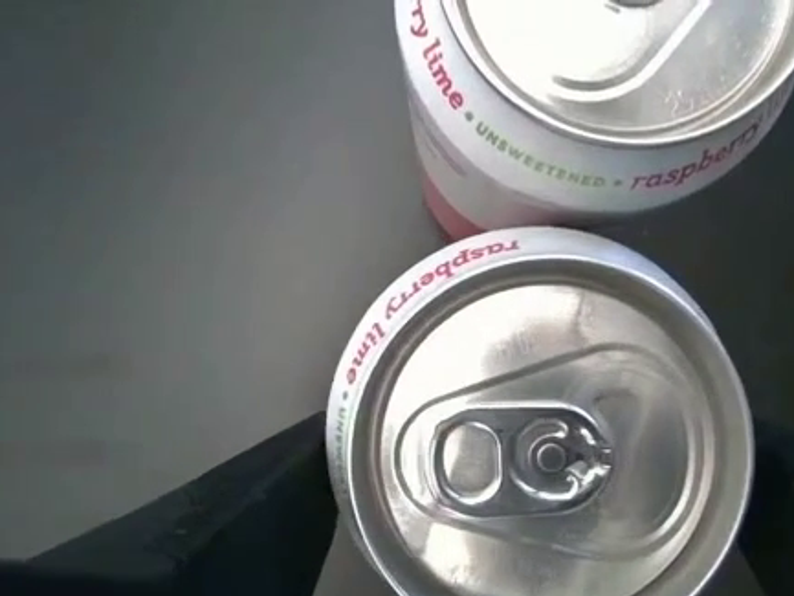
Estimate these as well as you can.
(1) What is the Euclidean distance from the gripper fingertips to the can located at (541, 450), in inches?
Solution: 0.9 inches from the fingertips.
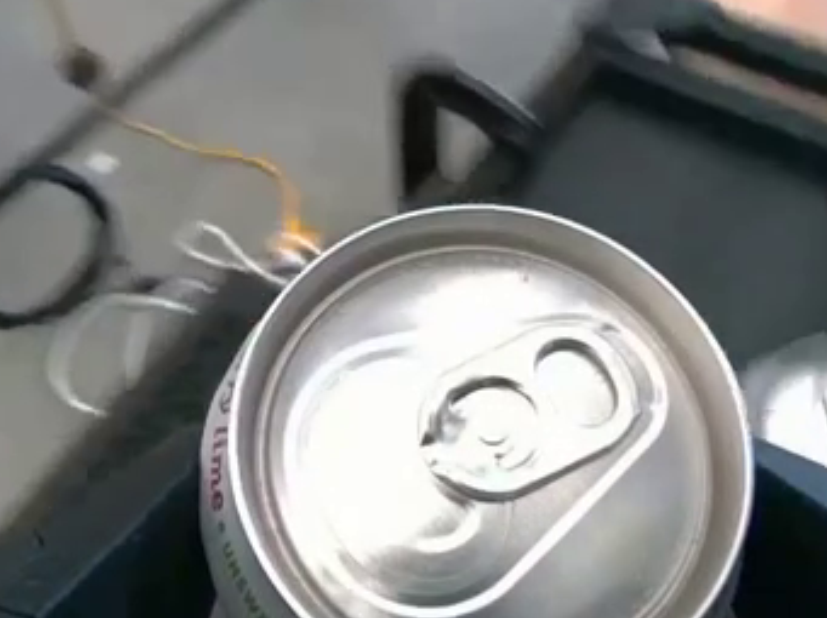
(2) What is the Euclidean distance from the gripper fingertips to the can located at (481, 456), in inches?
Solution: 1.0 inches from the fingertips.
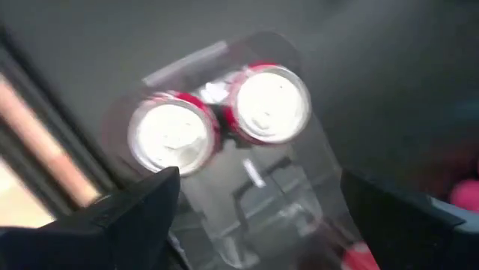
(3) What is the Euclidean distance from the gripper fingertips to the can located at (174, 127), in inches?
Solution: 4.5 inches from the fingertips.
